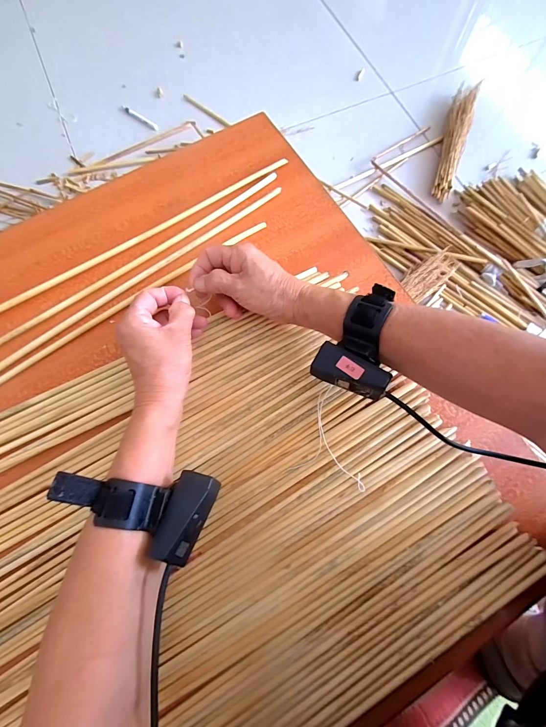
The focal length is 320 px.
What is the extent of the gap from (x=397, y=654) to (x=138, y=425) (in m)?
0.324

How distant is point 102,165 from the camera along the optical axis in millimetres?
770

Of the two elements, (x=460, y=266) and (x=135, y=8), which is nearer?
(x=460, y=266)

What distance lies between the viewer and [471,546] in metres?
0.326

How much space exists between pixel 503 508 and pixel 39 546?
19.02 inches

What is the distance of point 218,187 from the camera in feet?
1.502

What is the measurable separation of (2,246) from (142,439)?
37.5 cm

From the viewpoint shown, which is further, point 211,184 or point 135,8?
point 135,8

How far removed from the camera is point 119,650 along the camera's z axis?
227mm

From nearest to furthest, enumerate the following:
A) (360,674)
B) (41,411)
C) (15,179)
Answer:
1. (360,674)
2. (41,411)
3. (15,179)

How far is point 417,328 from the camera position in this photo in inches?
10.57

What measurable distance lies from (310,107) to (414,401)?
825mm

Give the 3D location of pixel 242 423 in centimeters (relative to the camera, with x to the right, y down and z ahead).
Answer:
(-3.4, 6.7, 35.9)

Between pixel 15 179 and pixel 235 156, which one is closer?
pixel 235 156

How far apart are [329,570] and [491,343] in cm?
26.1

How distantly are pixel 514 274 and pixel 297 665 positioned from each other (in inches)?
30.04

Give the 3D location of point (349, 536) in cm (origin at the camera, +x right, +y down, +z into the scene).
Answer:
(7.8, 17.8, 32.7)

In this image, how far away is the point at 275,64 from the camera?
2.834 ft

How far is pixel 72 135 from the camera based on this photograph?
2.622 ft

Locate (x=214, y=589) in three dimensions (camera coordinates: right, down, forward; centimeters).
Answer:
(-5.8, 22.6, 31.9)

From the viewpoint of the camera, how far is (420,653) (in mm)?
301

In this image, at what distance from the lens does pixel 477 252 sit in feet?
2.223

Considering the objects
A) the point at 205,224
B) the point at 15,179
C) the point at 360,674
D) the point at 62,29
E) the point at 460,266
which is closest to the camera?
the point at 360,674
